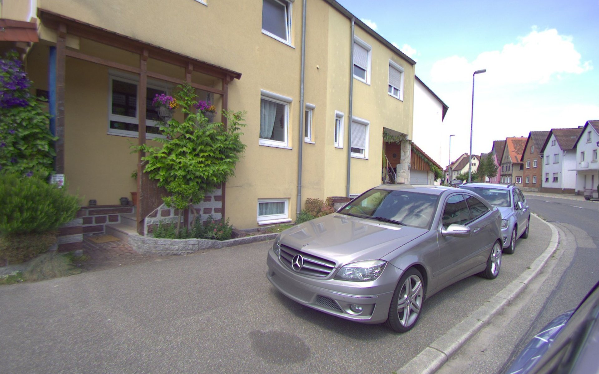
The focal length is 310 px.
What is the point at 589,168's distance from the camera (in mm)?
37635

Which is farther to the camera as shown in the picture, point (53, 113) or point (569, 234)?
point (569, 234)

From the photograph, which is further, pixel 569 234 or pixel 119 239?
pixel 569 234

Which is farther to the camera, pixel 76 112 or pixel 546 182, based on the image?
pixel 546 182

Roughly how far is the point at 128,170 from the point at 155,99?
1918 millimetres

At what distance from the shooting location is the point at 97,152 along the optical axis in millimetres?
6431

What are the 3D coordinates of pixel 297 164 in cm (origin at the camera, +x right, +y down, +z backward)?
(5, -54, -885)

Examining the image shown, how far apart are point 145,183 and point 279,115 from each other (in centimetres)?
481

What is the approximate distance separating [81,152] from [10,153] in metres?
2.02

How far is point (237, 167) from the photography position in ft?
24.0

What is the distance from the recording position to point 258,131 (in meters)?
7.74

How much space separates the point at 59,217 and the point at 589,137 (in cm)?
5194

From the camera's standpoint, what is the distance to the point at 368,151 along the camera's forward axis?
11848 mm

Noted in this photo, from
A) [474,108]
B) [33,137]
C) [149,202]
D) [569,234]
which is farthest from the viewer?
[474,108]

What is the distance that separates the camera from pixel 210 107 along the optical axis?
6.46m

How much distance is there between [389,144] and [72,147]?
1335 cm

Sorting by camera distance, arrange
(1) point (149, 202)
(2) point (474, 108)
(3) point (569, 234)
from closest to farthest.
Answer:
(1) point (149, 202) → (3) point (569, 234) → (2) point (474, 108)

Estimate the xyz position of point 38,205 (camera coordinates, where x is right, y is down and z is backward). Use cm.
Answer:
(-321, 26, -387)

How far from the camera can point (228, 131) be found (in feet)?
21.5

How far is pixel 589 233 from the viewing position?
9611 millimetres

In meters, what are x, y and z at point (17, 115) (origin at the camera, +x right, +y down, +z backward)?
(-3.89, -0.92, -4.33)

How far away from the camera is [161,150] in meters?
5.58

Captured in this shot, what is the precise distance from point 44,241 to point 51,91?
2.30 meters
